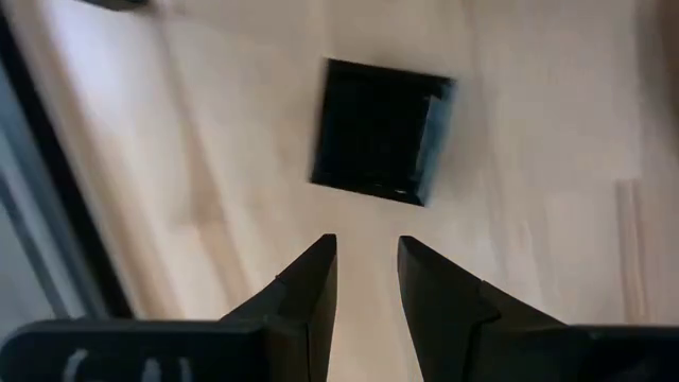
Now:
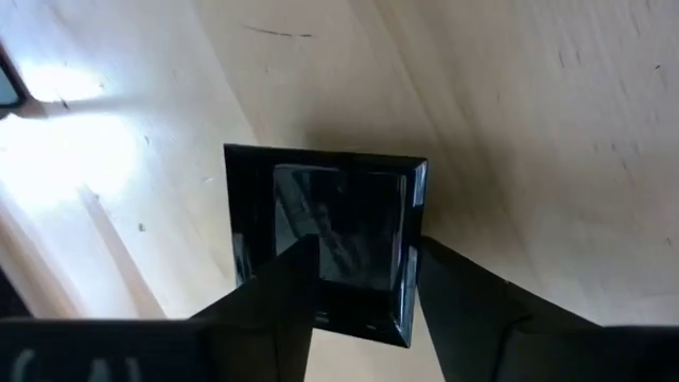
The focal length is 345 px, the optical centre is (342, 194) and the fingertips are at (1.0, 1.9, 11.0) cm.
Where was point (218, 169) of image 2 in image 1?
[303, 80]
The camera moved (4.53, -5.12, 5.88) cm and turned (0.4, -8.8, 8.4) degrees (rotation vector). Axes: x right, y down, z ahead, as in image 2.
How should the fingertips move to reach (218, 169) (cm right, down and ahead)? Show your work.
Match in image 1: (303, 80)
Lens distortion: small
Corrected for the turn = (303, 80) rotated by (-0.4, 8.8, -8.4) degrees = (340, 87)
Parallax in x = 340 - 218 = 122 px
Pixels from centre = 340 - 342 = -2 px
Depth = (focal length * move right - pixels from centre * move ahead) / parallax = (345 * 4.53 - (-2) * 5.88) / 122 = (1562.85 - (-11.76)) / 122 = 1574.61 / 122 = 12.9 cm
Right of the camera = (x - centre x) * depth / focal length = (218 - 342) * 12.9 / 345 = -4.6 cm
Down from the camera = (y - centre y) * depth / focal length = (169 - 194) * 12.9 / 345 = -0.9 cm
Offset = (right, down, depth) - fingertips = (-4.6, -0.9, 12.9) - (1.0, 1.9, 11.0) = (-5.6, -2.8, 1.9) cm
Between the fingers? no
